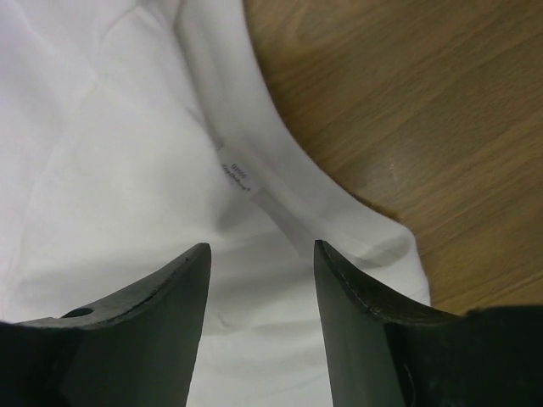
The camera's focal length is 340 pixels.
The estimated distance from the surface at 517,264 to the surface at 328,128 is 5 inches.
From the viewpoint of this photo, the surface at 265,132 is 6 inches away.
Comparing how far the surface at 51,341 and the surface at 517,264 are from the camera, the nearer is the surface at 51,341.
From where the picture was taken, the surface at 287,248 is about 7 inches away.
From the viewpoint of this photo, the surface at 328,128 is 6 inches away.
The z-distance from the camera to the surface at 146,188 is 7 inches.
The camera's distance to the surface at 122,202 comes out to 7 inches.
